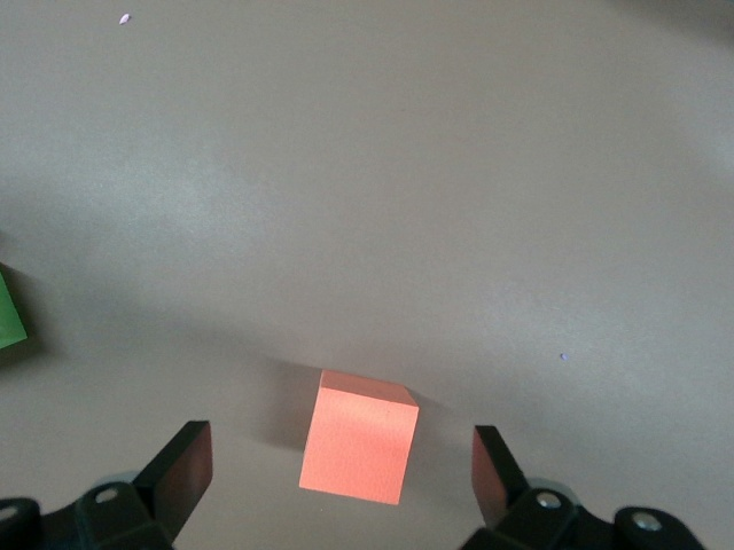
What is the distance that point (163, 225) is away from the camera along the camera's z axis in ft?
1.031

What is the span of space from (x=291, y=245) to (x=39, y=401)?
0.676ft

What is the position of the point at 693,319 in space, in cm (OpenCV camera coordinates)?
(24.7, 3.0, 33.7)

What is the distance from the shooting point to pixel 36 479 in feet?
1.002

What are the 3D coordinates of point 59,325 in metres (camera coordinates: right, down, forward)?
(-0.218, 0.032, 0.309)

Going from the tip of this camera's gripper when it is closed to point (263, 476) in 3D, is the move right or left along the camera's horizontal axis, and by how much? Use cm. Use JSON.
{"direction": "left", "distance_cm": 6.6}

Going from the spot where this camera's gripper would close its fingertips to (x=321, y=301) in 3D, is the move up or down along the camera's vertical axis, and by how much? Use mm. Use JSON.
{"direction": "up", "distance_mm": 46}

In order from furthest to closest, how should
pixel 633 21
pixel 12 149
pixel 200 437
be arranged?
pixel 633 21, pixel 12 149, pixel 200 437

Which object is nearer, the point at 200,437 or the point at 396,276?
the point at 200,437

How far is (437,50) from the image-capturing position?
0.328 metres

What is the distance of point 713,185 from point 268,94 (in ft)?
1.129

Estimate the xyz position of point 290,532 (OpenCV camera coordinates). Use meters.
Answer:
(-0.057, 0.181, 0.316)

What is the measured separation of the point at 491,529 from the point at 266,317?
25.1 cm

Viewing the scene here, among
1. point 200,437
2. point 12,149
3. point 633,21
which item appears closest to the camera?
point 200,437

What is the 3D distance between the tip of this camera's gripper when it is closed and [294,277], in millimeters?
173

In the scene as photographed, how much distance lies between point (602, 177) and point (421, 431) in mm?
234

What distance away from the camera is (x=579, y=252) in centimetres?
33.2

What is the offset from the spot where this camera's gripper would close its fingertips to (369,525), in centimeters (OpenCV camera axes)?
(1.0, 11.5, 15.5)

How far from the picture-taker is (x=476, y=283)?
327 mm

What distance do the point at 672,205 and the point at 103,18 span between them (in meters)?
0.441

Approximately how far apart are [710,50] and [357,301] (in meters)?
0.333

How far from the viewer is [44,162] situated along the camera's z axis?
0.310 m

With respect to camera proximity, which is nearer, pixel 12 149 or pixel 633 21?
pixel 12 149

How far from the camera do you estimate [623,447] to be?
1.090 ft

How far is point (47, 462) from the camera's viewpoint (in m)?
0.306

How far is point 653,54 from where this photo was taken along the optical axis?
0.338 metres
